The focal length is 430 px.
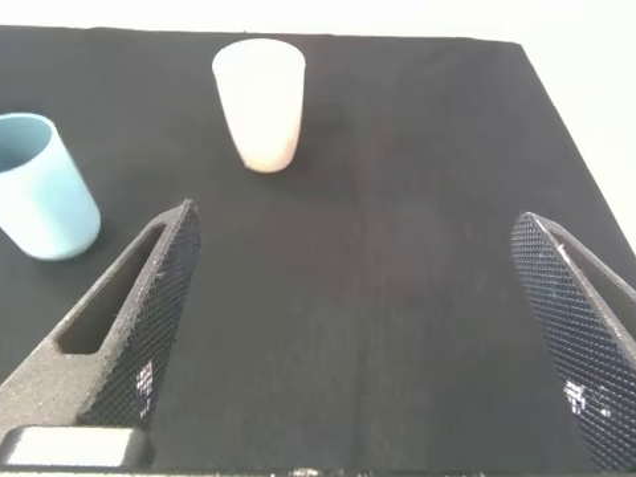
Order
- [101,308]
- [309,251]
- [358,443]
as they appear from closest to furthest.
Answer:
[101,308], [358,443], [309,251]

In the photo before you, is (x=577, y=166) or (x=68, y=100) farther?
(x=68, y=100)

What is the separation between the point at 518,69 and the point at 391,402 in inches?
19.84

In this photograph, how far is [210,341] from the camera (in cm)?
32.1

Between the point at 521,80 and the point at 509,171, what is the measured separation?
0.651 ft

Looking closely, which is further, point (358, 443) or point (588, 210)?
point (588, 210)

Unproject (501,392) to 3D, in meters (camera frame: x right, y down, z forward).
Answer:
(0.128, 0.108, 0.295)

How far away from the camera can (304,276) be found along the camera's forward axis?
1.175 feet

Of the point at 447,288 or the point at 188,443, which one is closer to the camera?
the point at 188,443

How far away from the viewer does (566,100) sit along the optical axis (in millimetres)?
535

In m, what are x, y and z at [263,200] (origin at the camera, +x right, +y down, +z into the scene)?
(-0.052, -0.036, 0.414)

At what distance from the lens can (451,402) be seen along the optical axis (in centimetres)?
29.2

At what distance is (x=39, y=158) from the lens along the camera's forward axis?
297mm

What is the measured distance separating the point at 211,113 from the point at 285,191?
15.9cm

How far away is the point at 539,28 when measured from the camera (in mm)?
627

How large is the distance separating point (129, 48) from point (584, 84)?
619 millimetres

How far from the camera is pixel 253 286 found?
35.1cm

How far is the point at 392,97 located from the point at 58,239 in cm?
39.6

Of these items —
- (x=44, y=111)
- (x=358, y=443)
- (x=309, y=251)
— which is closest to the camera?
(x=358, y=443)

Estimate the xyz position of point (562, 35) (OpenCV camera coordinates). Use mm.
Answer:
(368, -306, 637)

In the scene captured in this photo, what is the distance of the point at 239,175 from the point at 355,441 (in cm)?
27.4

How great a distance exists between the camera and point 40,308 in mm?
338

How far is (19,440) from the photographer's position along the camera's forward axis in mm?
67
